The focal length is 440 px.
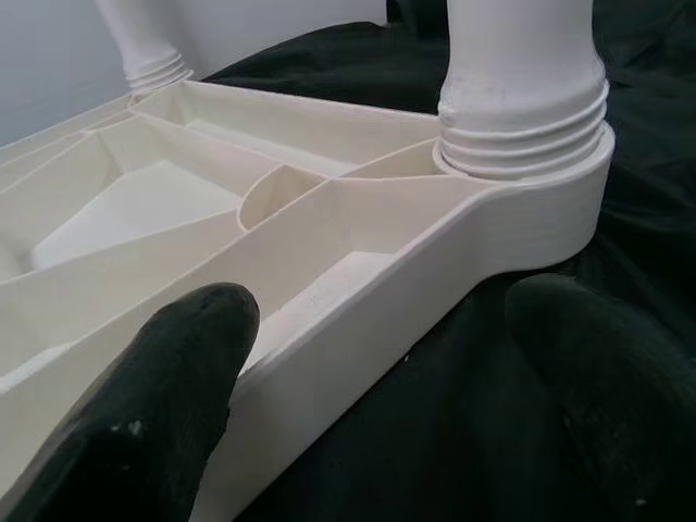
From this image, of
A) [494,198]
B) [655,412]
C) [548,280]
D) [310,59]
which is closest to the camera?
[655,412]

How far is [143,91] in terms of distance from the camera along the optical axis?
41.3 cm

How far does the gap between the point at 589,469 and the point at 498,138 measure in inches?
3.57

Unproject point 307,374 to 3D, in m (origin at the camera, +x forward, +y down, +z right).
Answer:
(0.105, 0.028, -0.010)

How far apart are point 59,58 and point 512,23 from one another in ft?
1.385

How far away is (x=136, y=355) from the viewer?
6.6cm

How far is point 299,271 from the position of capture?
162 millimetres

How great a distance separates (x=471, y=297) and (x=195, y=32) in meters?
0.399

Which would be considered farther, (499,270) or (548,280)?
(499,270)

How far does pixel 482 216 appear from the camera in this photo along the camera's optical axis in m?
0.132

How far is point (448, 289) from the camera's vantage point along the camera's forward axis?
0.443 ft

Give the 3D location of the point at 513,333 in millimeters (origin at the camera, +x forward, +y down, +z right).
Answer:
(99, 18, 38)

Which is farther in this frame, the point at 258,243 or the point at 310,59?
the point at 310,59

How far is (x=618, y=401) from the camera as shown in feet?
0.222

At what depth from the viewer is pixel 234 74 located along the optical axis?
0.387 m

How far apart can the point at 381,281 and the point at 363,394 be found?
0.117 ft

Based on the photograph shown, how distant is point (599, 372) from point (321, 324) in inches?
2.27

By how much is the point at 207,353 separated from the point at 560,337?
2.49 inches

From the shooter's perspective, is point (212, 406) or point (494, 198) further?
point (494, 198)

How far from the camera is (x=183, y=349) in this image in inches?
2.68

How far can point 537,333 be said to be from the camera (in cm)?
8.8

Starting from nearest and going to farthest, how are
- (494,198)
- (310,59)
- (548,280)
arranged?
(548,280) → (494,198) → (310,59)

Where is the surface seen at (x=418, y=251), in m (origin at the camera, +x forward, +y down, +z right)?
(0.121, -0.001, 0.019)
